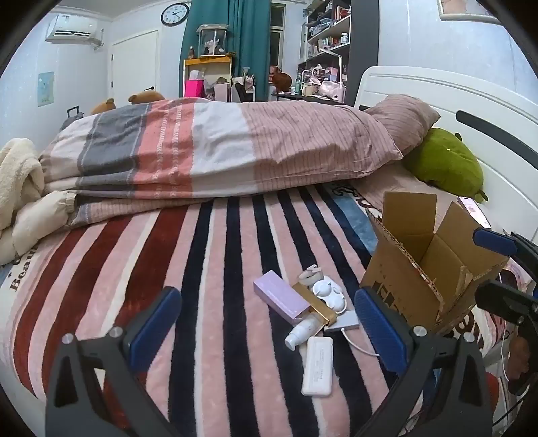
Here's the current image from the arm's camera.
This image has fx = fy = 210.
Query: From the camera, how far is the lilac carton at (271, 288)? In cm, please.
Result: 29.5 cm
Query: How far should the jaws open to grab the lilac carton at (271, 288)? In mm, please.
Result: 41 mm
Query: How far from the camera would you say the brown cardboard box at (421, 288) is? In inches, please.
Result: 6.9 in
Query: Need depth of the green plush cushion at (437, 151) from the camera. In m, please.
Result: 0.482 m
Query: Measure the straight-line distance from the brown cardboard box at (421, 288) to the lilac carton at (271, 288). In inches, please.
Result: 8.0 in
